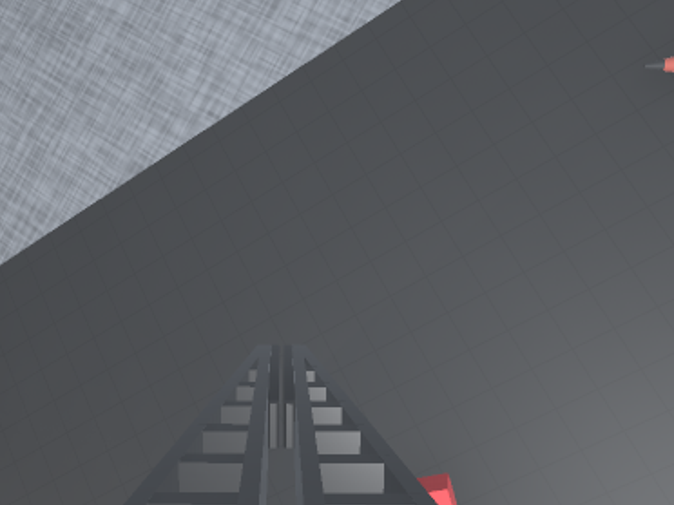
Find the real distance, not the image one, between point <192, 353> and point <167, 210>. roughly 2.8 in
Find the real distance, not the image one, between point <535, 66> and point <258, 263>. roughly 5.7 in
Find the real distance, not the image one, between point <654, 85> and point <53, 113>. roughly 11.1 in
